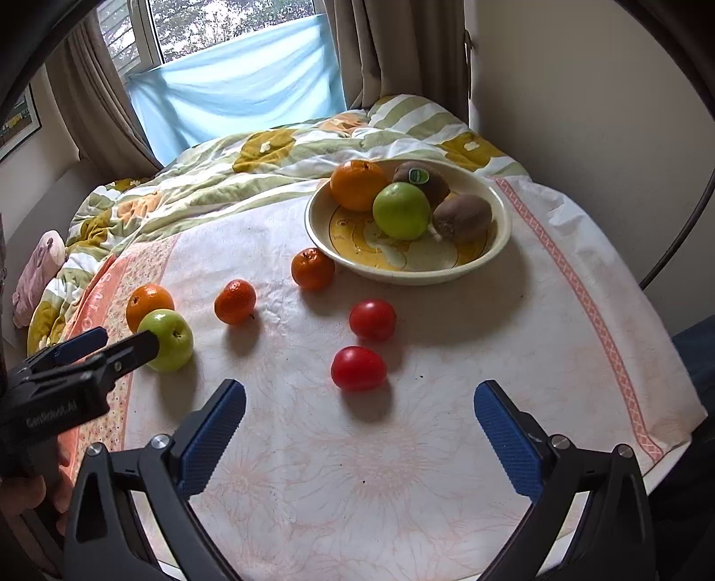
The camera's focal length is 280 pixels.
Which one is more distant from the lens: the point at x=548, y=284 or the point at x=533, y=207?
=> The point at x=533, y=207.
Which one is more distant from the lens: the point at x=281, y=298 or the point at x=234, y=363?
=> The point at x=281, y=298.
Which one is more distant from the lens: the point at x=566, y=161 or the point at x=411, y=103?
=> The point at x=411, y=103.
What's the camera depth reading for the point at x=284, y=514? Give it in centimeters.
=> 13.4 cm.
